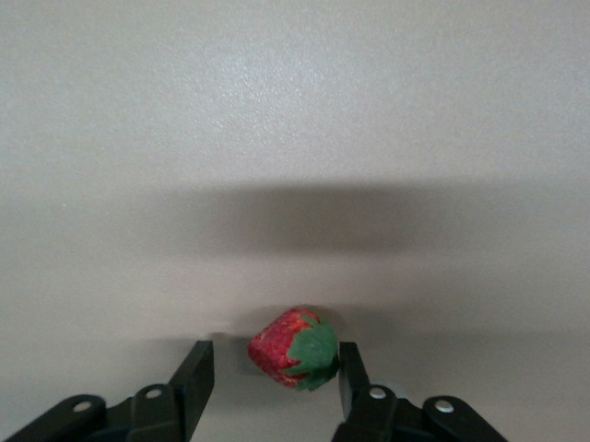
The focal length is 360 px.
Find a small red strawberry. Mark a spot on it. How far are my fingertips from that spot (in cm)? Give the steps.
Where the fingertips would meet: at (275, 360), depth ≈ 16.4 cm
Small red strawberry: at (293, 350), depth ≈ 13.6 cm
Forward = object depth − fingertip depth = 13.6 − 16.4 = -2.8 cm
Right of the fingertips ≈ 0.9 cm
Down from the fingertips ≈ -1.4 cm
Distance = √(forward² + right² + down²) = √((-2.8)² + 0.9² + (-1.4)²) = 3.3 cm
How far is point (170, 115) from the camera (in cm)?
14.3
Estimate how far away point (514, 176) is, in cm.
14.1
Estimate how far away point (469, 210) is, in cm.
14.5
